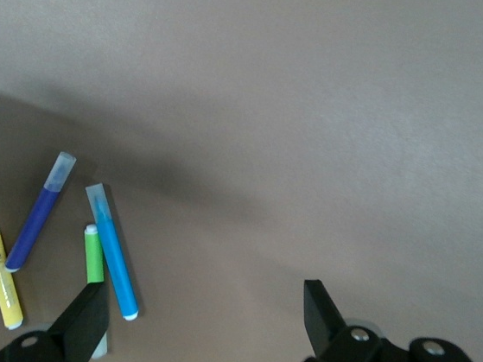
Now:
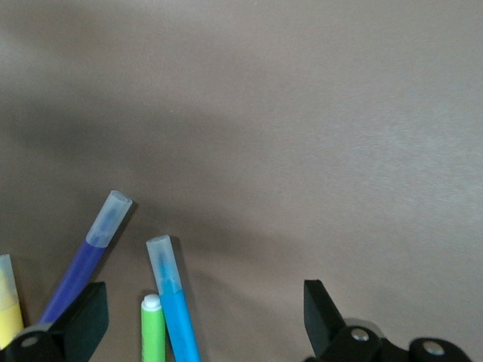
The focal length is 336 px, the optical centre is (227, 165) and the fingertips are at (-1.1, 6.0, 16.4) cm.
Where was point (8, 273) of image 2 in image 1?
out of view
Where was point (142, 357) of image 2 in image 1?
[87, 268]
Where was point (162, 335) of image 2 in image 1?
[99, 251]
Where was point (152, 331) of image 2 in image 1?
[91, 248]
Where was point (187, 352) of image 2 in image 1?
[115, 262]
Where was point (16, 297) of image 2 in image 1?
out of view
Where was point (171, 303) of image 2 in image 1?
[103, 228]
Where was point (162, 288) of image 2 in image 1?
[97, 218]
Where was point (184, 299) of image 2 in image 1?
[113, 225]
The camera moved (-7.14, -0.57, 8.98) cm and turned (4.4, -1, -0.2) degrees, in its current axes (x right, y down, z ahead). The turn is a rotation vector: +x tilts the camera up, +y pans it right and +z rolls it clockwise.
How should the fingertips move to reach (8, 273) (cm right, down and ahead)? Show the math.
Same point in image 1: out of view, so can't triangulate
Estimated depth ≈ 22.8 cm
Right of the camera ≈ -15.1 cm
Down from the camera ≈ 7.4 cm
From the fingertips = (right, down, depth) − fingertips = (-15.1, 7.4, 22.8) − (-1.1, 6.0, 16.4) = (-14.0, 1.4, 6.4) cm
Between the fingers? no
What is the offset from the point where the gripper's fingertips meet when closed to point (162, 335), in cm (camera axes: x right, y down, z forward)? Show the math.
Same point in image 1: (99, 251)
Lens distortion: small
Corrected for the turn = (99, 251) rotated by (-4.4, 1, 0.2) degrees = (102, 278)
Disparity in x = 102 − 162 = -60 px
Pixels from centre = 102 − 227 = -125 px
Depth = (focal length × move right − pixels from centre × move ahead) ÷ disparity = (336 × (-7.14) − (-125) × 8.98) ÷ (-60) = (-2399.04 − (-1122.5)) ÷ (-60) = -1276.54 ÷ (-60) = 21.3 cm
Right of the camera = (x − centre x) × depth ÷ focal length = (162 − 227) × 21.3 ÷ 336 = -4.1 cm
Down from the camera = (y − centre y) × depth ÷ focal length = (335 − 165) × 21.3 ÷ 336 = 10.8 cm
From the fingertips = (right, down, depth) − fingertips = (-4.1, 10.8, 21.3) − (-1.1, 6.0, 16.4) = (-3.0, 4.8, 4.9) cm
Between the fingers? no
